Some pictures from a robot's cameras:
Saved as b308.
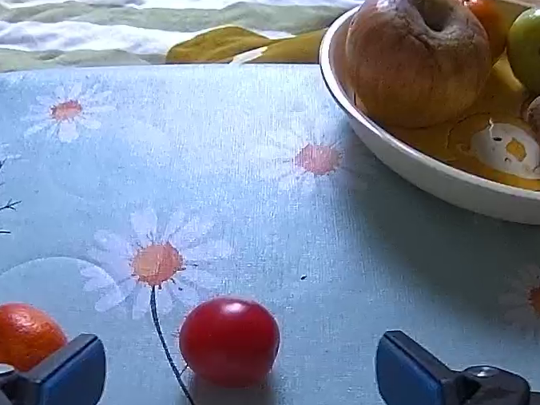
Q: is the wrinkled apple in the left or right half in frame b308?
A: Right.
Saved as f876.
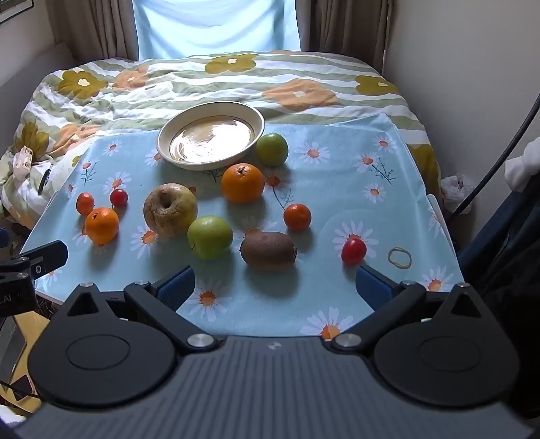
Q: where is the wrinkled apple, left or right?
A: Left.
